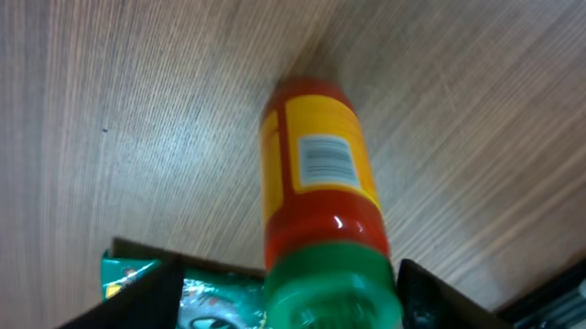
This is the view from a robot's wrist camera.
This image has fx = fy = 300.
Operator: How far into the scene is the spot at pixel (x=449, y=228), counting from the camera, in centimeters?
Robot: 27.9 cm.
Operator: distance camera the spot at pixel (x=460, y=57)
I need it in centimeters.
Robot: 19.4 cm.
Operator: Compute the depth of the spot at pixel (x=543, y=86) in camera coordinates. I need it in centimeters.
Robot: 20.5 cm.
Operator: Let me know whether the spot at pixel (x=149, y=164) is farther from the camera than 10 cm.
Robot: Yes.
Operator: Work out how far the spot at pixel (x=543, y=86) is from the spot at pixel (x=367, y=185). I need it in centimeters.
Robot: 17.9 cm.
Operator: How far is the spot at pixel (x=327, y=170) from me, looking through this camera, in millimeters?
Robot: 118 mm.
